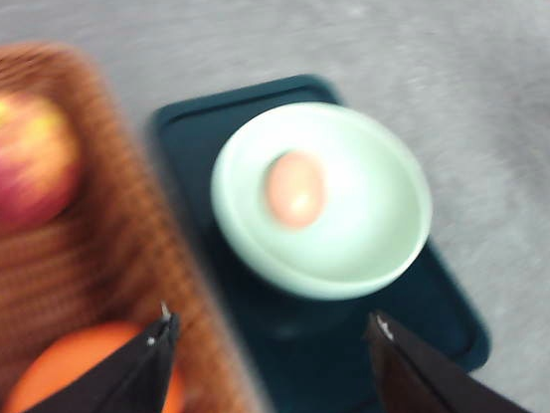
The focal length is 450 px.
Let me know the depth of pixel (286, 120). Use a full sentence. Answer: Pixel (286, 120) appears at a camera distance of 32.4 cm.
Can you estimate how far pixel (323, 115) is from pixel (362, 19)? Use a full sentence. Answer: distance from pixel (362, 19) to pixel (323, 115) is roughly 19.3 cm
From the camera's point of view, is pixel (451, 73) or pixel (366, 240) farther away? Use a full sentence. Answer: From the camera's viewpoint, the farther of pixel (366, 240) and pixel (451, 73) is pixel (451, 73).
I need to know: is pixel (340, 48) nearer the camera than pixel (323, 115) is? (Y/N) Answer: N
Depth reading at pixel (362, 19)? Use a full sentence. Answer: The camera sees pixel (362, 19) at a depth of 46.7 cm.
